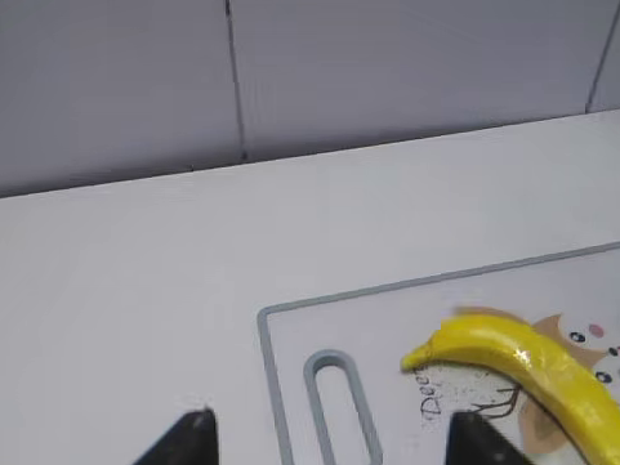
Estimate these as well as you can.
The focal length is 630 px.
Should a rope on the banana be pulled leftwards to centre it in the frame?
Yes.
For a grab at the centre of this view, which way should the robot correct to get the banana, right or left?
Right.
